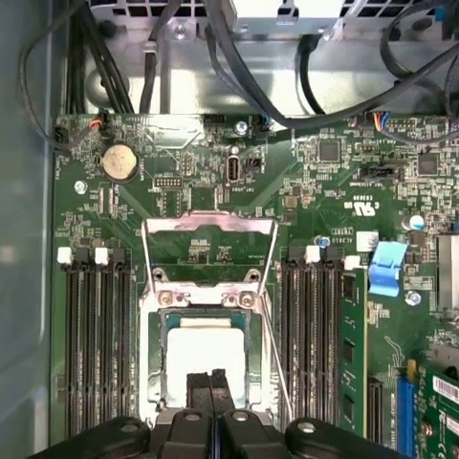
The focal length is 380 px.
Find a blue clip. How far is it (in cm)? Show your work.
Location: (383, 272)
Edges: (381, 294), (390, 242)
Span in the image = sqrt((390 - 381)**2 + (294 - 242)**2) = 53 px
True span ~ 3.0 cm
Depth = focal length * true span / span in the image = 380 * 3.0 / 53 = 21.5 cm
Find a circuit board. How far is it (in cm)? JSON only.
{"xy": [343, 190], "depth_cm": 22.2}
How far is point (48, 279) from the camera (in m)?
0.219
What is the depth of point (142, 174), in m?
0.224
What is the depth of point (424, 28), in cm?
23.8
